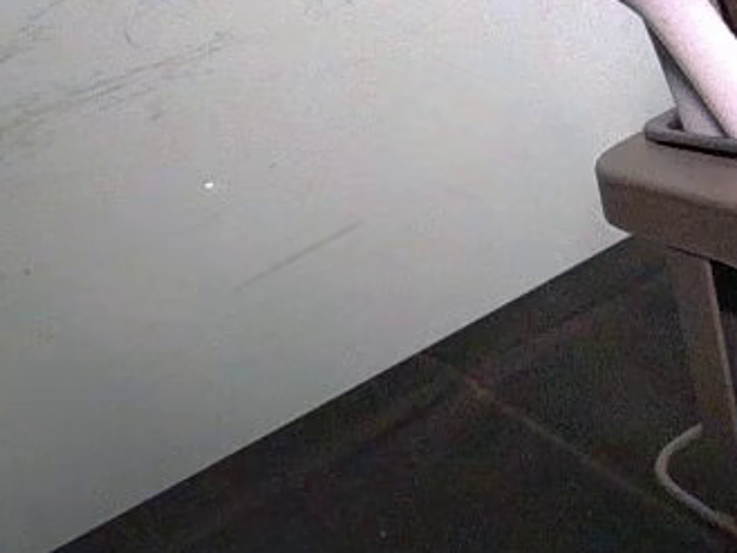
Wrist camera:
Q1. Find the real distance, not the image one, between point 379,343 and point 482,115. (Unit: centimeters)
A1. Approx. 21.8 cm

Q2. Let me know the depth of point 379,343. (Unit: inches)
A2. Approx. 31.7 in

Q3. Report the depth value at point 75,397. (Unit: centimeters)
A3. Approx. 68.5 cm

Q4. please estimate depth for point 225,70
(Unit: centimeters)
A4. Approx. 66.5 cm

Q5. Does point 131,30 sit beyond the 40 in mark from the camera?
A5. No

